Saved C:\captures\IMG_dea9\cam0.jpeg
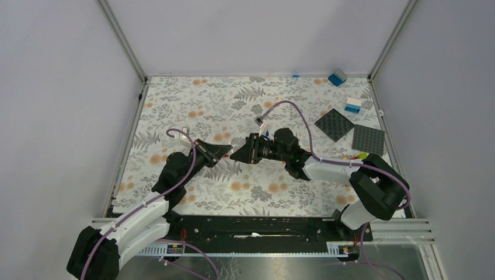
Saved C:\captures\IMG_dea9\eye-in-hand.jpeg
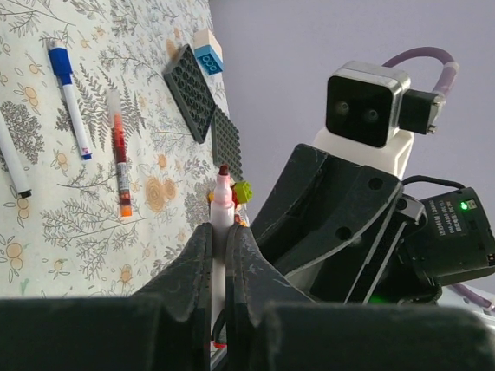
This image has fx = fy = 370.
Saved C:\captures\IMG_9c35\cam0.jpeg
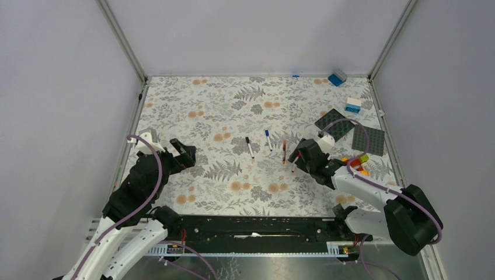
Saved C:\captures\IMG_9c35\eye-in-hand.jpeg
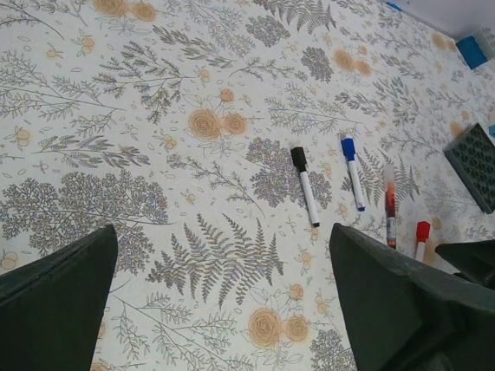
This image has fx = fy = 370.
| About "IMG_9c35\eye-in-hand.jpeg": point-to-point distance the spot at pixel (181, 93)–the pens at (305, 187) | 0.189 m |
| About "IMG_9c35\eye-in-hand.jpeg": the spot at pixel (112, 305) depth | 0.333 m |
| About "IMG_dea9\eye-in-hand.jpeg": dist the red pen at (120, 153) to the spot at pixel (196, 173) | 0.209 m |
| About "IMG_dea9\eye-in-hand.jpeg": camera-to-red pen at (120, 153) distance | 0.398 m |
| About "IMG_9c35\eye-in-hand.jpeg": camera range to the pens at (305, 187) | 0.472 m |
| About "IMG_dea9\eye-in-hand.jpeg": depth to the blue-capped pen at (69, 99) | 0.336 m |
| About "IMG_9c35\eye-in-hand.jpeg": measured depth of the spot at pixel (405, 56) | 0.687 m |
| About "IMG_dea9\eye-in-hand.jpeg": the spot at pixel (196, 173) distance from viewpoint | 0.599 m |
